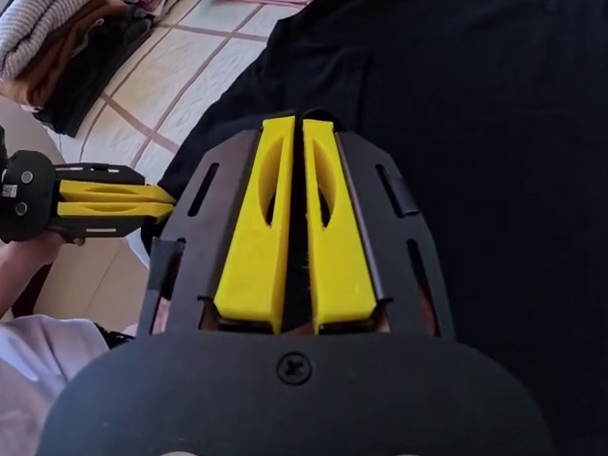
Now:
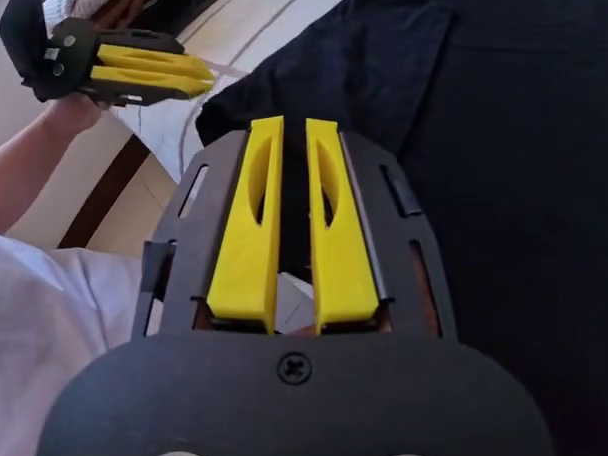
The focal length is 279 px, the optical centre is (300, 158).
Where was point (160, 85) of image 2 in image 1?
moved
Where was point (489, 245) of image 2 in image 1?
hidden
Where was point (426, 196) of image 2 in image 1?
hidden
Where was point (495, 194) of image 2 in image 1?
hidden
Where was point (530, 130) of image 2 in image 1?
[439, 231]
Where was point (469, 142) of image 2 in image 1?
hidden
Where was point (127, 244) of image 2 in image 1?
[89, 269]
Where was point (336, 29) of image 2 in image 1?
[254, 98]
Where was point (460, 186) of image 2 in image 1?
hidden
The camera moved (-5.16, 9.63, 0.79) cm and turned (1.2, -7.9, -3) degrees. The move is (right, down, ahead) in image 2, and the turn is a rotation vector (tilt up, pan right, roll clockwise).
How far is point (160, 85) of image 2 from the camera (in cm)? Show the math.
In image 1: it moved, so can't triangulate
Depth ≈ 20.4 cm
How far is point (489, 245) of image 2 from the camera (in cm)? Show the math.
In image 1: hidden, so can't triangulate
Depth ≈ 16.6 cm
